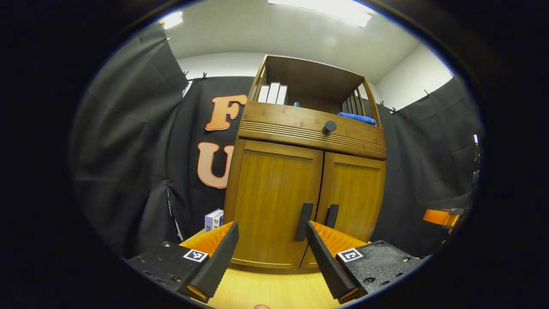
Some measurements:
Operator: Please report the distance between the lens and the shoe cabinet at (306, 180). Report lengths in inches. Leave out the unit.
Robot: 15.5
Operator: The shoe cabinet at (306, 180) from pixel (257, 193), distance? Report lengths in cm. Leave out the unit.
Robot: 14.7
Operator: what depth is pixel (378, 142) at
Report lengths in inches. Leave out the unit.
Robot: 16.2
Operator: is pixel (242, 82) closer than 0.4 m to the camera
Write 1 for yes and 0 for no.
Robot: 0
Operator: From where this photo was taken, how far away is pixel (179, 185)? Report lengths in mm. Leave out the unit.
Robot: 728
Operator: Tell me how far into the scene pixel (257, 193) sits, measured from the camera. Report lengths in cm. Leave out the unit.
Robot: 37.9
